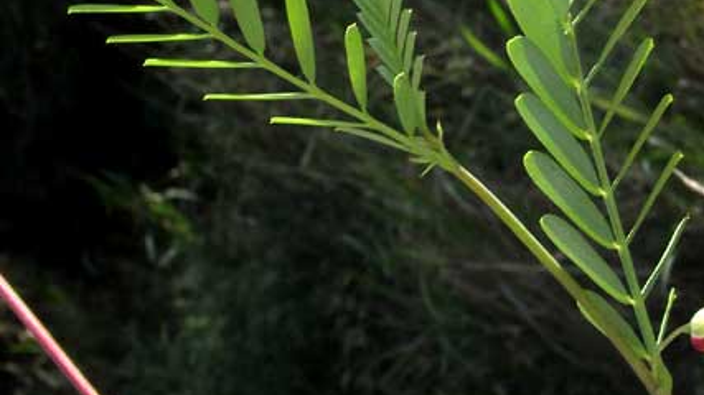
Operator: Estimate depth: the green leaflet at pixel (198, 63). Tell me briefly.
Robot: 0.219 metres.
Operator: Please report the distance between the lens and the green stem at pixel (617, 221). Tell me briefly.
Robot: 0.207 metres from the camera.
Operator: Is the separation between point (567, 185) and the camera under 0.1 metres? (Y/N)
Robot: N
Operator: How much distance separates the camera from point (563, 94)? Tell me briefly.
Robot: Its depth is about 0.214 metres.
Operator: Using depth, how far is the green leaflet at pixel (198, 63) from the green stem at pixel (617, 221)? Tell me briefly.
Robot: Just about 0.044 metres.
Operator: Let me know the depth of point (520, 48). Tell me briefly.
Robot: 0.207 metres.
